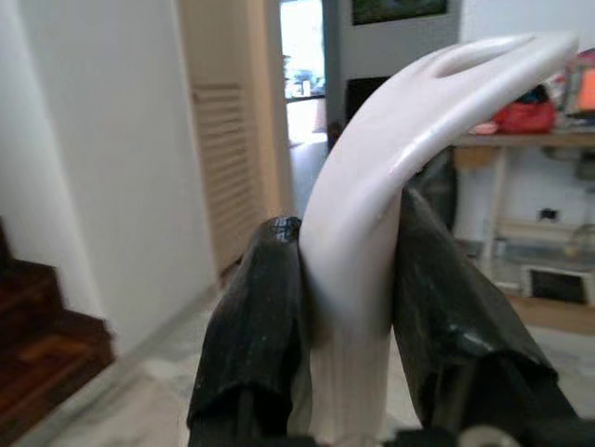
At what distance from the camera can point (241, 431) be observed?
0.233 feet

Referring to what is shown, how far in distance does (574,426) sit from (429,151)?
0.181 feet

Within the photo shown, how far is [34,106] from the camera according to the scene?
912 millimetres

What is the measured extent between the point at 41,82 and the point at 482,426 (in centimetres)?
111.3

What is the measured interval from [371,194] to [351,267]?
0.014 m

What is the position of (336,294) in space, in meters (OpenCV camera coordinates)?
(0.007, 0.014, 0.072)

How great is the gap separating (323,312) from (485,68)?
2.07 inches

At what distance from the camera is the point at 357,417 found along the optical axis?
3.69 inches

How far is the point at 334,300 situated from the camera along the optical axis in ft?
0.239

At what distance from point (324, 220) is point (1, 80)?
118.0cm

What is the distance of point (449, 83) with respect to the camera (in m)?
0.064

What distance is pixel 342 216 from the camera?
2.55 inches

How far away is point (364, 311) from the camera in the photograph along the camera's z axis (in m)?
0.075

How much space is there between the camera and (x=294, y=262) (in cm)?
7.2

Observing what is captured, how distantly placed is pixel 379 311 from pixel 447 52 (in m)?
0.053

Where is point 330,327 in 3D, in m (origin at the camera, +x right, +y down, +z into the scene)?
(0.007, 0.022, 0.077)

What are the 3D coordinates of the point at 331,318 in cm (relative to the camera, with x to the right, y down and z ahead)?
(0.7, 2.0, 7.6)

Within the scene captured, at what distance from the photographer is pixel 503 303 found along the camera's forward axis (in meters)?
0.066
